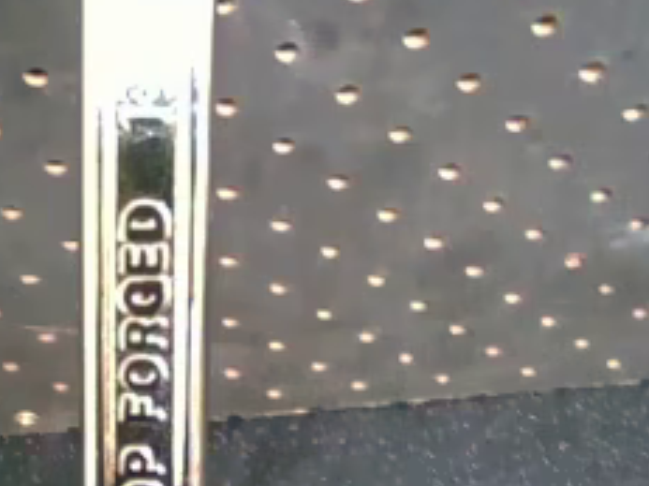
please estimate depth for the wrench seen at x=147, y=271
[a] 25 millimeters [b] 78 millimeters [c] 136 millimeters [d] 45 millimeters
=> b
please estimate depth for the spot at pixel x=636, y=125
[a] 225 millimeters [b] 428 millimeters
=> a
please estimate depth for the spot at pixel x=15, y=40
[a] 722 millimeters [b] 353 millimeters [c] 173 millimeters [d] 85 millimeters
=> c
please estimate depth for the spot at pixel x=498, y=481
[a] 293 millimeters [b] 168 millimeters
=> a
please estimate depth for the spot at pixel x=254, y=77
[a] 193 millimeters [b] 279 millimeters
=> a
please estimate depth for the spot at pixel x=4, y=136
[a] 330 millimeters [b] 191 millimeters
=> b
